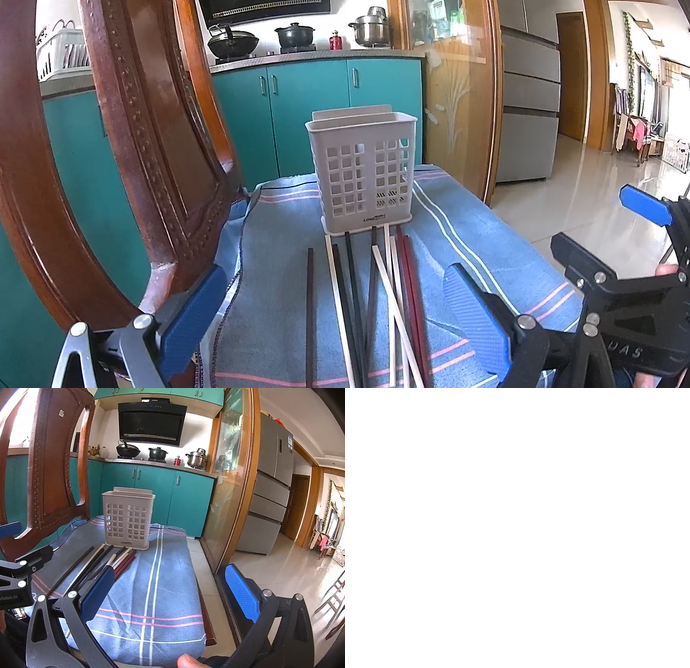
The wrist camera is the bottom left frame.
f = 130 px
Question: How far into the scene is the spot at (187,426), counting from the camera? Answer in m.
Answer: 1.509 m.

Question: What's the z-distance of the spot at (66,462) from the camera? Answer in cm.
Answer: 27.3 cm.

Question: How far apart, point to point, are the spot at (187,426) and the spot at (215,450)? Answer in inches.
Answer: 22.6 in.

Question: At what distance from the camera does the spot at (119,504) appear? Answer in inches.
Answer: 12.7 in.

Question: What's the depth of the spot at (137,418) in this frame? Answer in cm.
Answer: 124.2 cm.

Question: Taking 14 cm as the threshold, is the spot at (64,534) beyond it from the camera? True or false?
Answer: True.

